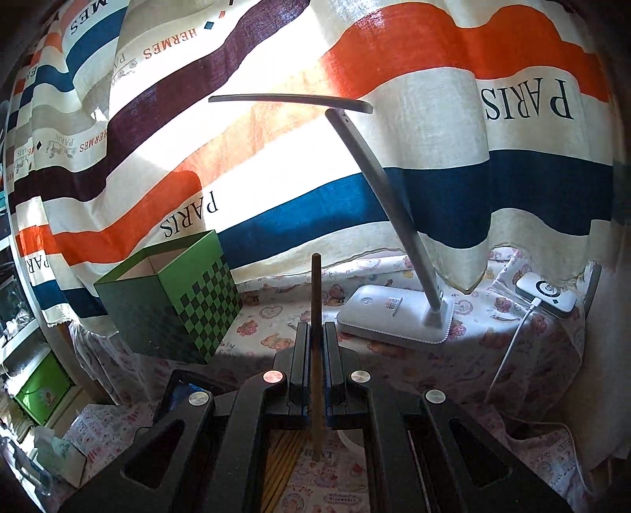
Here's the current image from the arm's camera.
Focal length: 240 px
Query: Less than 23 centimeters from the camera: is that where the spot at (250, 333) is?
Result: no
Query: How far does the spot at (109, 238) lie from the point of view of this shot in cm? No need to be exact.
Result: Maybe 30 centimeters.
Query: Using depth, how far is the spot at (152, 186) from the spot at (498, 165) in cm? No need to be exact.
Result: Straight line: 43 centimeters.
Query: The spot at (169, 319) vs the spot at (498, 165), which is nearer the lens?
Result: The spot at (498, 165) is nearer.
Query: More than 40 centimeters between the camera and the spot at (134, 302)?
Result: no
